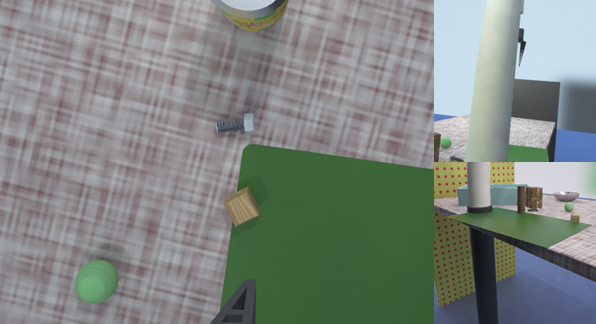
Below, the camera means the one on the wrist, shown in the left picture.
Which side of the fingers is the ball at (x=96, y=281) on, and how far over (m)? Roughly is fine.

Around 0.17 meters left.

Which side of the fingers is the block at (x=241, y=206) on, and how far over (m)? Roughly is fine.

Around 0.06 meters left.

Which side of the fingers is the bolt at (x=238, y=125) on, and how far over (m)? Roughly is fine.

Around 0.06 meters left.

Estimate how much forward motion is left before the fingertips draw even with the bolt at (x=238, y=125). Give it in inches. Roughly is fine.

That'd be 11 inches.

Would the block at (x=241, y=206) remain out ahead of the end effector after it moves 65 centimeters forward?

no

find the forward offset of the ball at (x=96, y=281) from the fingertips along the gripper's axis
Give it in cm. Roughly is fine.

Around 25 centimeters to go.

